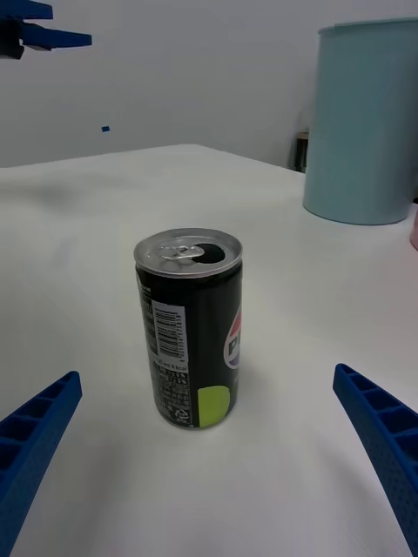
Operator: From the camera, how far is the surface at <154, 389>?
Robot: About 19.6cm.
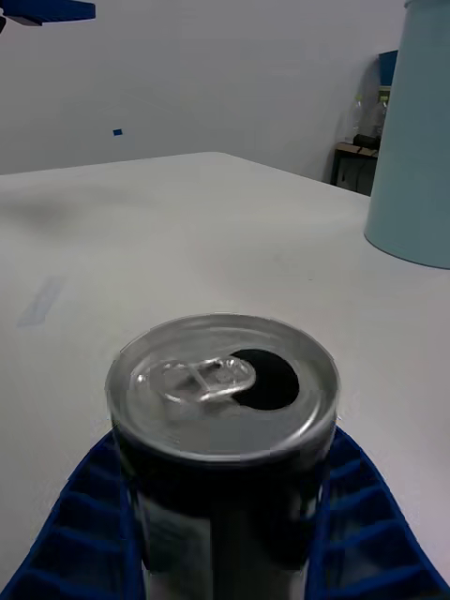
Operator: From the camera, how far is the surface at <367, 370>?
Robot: About 23.7cm.
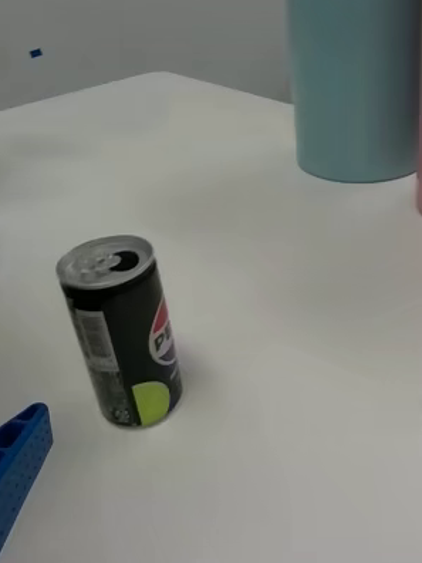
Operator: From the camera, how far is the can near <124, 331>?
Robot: About 29.9cm.
